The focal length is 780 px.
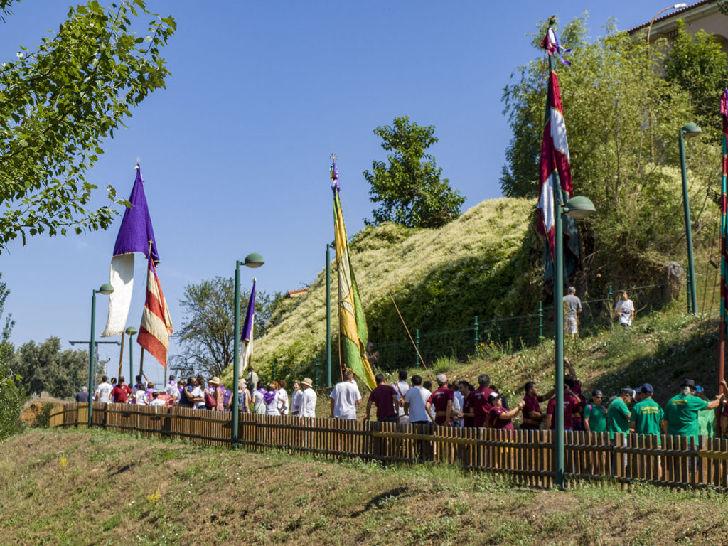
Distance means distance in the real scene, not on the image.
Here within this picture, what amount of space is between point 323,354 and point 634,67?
641 inches

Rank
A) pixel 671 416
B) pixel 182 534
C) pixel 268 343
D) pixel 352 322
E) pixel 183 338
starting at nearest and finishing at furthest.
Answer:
1. pixel 671 416
2. pixel 182 534
3. pixel 352 322
4. pixel 268 343
5. pixel 183 338

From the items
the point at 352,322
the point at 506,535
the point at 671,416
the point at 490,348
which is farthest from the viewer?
the point at 490,348

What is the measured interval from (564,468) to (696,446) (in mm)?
1896

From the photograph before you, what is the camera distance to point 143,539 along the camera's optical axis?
1394 centimetres

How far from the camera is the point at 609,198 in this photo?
85.4ft

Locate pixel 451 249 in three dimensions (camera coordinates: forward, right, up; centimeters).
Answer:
(3522, 392, 107)

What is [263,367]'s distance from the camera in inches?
1368

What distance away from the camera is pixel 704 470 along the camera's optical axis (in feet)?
31.2

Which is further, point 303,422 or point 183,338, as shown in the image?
point 183,338

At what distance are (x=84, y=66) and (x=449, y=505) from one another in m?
7.59

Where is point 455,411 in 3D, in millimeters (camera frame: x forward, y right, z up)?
(14305, 1670, -2541)

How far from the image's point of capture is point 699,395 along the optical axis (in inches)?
535

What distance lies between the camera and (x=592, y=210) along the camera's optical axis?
1033cm

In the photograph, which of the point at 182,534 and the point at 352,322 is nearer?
the point at 182,534

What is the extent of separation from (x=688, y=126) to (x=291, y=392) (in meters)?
19.1

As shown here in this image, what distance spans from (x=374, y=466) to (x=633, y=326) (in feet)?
35.2

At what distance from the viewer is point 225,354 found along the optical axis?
54.9 m

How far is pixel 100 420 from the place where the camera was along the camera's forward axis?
81.0ft

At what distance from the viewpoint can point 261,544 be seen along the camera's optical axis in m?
12.1

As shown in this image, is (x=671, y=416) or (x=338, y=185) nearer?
(x=671, y=416)

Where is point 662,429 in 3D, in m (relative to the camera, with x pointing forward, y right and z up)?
(11.62, 4.44, -2.33)

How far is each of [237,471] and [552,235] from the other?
7550 millimetres
